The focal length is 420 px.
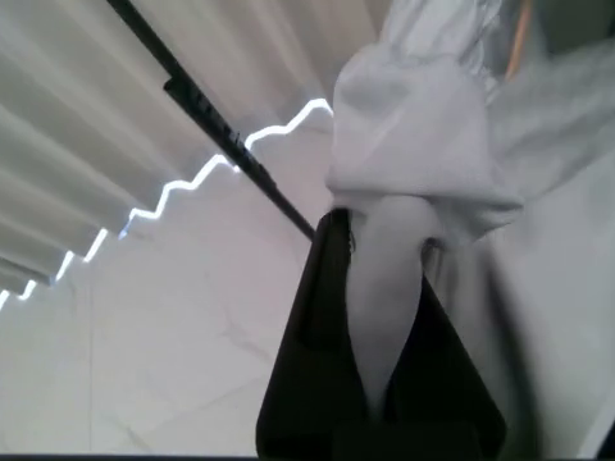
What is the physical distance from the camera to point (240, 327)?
1.236 m

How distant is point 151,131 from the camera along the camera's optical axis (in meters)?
1.413

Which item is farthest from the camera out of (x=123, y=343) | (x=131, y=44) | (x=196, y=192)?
(x=196, y=192)

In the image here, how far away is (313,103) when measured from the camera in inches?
59.62

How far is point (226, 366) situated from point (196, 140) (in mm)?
788

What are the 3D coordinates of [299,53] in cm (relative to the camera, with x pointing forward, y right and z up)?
(134.5, -2.6, 57.7)

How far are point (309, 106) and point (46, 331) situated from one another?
4.242 ft

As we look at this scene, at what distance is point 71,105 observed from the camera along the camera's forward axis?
1265 millimetres

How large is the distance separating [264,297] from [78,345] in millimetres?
742

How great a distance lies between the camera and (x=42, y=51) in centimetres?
111.9

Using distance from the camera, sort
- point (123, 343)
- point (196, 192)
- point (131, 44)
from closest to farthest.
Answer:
1. point (131, 44)
2. point (123, 343)
3. point (196, 192)

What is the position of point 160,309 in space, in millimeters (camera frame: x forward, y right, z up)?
(1394, -490, -264)

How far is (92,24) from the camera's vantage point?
1.105m

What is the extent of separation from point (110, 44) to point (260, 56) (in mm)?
436

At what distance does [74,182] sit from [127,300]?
447mm

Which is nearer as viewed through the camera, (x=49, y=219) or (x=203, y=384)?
(x=203, y=384)

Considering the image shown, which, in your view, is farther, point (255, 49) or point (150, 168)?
point (150, 168)

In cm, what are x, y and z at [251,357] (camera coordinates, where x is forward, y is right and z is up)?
(117.2, -15.7, -36.0)

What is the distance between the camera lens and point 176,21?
46.18 inches

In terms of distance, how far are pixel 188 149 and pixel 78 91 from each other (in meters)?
0.392

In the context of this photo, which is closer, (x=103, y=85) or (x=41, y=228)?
(x=103, y=85)

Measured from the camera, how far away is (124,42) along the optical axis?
3.810ft

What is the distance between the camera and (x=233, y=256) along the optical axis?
137.3 centimetres
